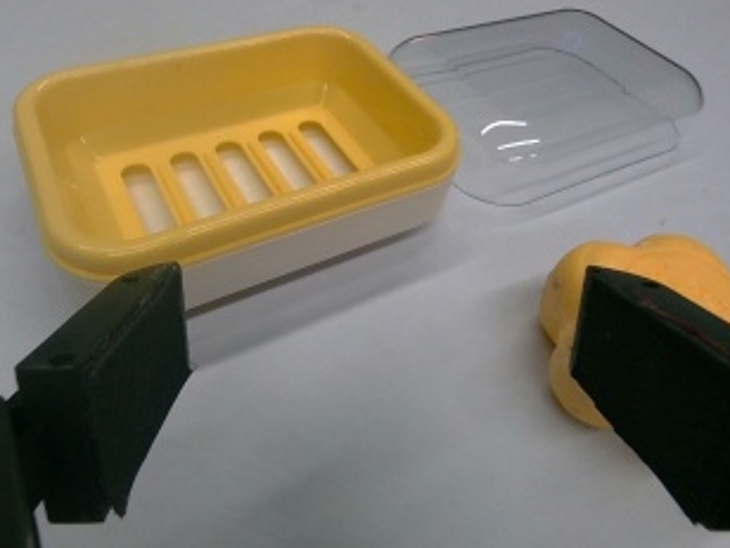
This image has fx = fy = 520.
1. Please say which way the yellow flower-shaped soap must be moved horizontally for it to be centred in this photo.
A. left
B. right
A.
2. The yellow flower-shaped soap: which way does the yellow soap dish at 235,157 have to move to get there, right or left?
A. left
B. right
B.
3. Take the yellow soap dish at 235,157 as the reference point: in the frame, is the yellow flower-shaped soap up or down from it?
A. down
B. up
A.
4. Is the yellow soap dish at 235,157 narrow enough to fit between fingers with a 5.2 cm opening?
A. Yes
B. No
B.
